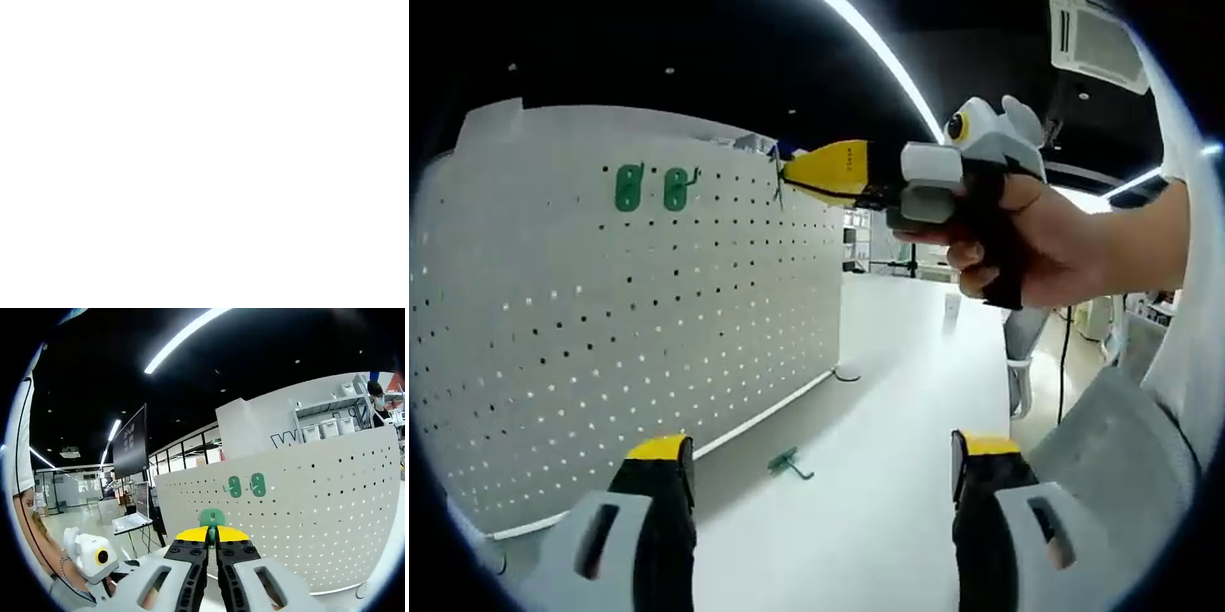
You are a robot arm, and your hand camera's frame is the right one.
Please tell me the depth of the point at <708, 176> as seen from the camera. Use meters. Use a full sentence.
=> The distance from the camera to the point at <708, 176> is 0.245 meters.
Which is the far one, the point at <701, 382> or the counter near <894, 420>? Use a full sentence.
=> Of the point at <701, 382> and the counter near <894, 420>, the one farther from the camera is the counter near <894, 420>.
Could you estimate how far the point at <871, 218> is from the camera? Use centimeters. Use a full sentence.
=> In this image, the depth of the point at <871, 218> is roughly 465.5 centimeters.
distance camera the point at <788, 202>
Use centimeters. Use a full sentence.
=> The z-distance from the camera to the point at <788, 202> is 35.6 centimeters.
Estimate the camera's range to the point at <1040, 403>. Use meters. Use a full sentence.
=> From the lens, the point at <1040, 403> is about 1.423 meters away.
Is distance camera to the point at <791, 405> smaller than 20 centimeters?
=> no
